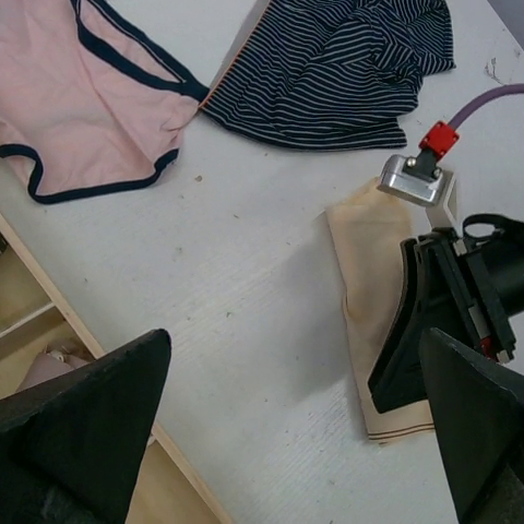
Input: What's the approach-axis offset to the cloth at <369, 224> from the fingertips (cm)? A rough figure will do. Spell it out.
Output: Twenty-two centimetres.
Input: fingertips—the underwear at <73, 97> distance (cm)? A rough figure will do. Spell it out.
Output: Thirty-three centimetres.
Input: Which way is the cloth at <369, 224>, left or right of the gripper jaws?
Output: Right.
